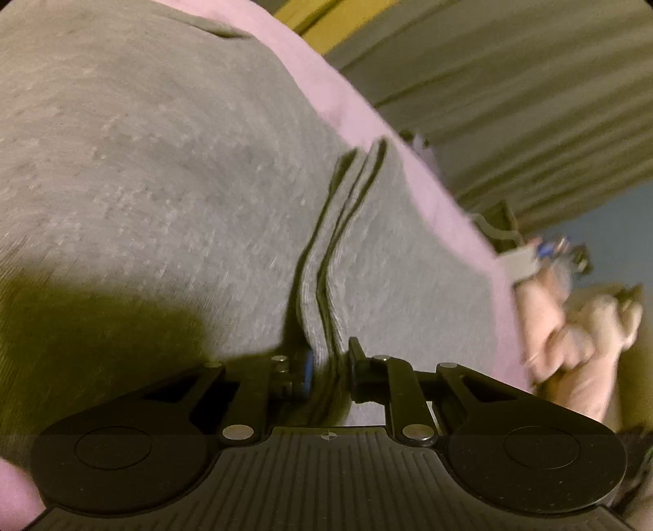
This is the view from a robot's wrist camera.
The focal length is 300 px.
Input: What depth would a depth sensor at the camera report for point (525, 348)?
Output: Roughly 588 millimetres from the viewpoint.
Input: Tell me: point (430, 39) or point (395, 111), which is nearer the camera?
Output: It's point (430, 39).
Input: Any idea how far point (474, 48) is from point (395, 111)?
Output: Estimated: 417 millimetres.
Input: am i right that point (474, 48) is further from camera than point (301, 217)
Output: Yes.
